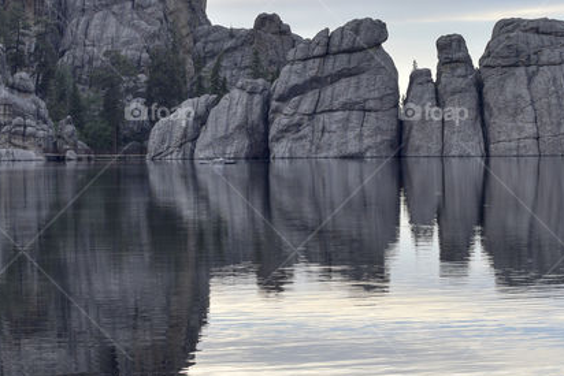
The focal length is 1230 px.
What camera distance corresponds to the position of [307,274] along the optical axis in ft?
124

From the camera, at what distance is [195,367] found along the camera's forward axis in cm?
2333

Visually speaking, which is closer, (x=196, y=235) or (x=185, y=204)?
(x=196, y=235)

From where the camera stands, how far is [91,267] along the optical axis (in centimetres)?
3864

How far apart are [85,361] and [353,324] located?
7.42 m

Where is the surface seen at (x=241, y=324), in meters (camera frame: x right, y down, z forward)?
(-0.93, 3.12, 28.18)

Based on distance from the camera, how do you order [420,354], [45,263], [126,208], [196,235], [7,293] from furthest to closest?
[126,208]
[196,235]
[45,263]
[7,293]
[420,354]

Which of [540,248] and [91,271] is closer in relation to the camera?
[91,271]

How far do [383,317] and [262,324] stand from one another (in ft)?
10.4

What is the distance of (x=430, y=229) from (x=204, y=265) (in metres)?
18.2

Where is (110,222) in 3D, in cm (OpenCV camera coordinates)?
(-820, 166, 5829)

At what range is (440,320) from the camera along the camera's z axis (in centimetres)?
2944

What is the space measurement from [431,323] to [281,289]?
6.41 meters

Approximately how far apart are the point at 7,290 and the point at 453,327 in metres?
12.2

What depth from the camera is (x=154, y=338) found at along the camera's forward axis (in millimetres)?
26203

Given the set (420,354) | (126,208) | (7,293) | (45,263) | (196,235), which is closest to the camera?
(420,354)

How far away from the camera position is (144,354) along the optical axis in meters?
24.4

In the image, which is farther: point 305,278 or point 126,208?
point 126,208

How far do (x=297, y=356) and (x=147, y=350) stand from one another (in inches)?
120

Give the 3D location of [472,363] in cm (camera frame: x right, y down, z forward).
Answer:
(360, 334, 2418)

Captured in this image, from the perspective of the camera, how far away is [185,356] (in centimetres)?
2440

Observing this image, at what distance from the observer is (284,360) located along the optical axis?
24.2 m

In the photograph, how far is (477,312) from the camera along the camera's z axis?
3077 cm
